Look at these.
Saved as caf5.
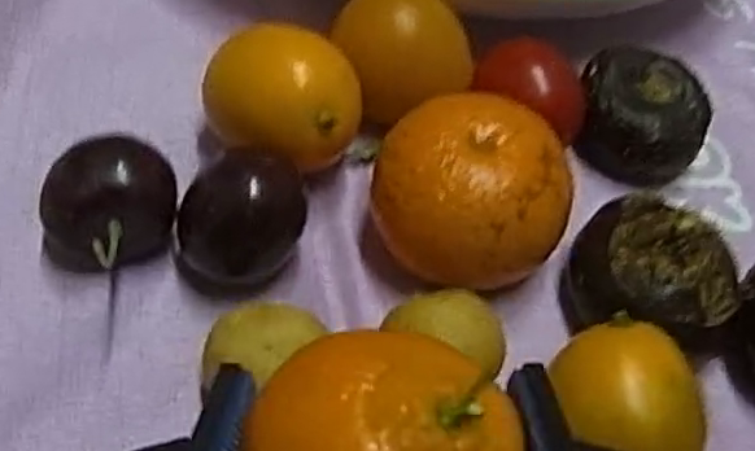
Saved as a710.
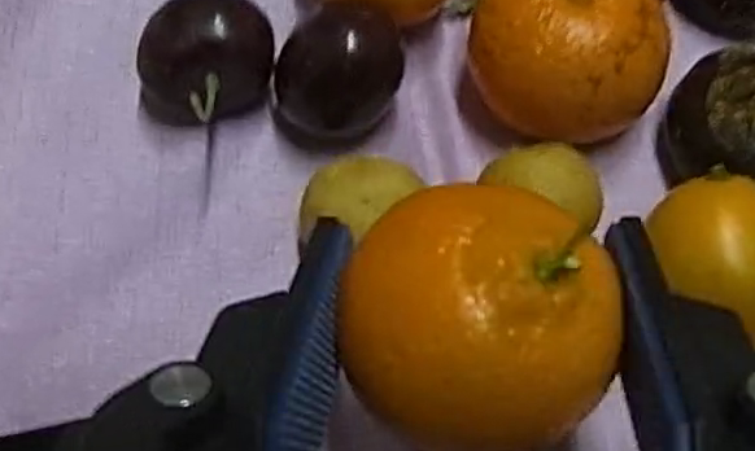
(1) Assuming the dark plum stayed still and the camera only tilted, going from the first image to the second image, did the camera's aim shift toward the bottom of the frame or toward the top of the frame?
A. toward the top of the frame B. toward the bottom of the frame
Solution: B.
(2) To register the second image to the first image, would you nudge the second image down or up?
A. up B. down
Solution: B.
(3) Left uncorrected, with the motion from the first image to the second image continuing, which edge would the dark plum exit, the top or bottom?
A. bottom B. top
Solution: B.
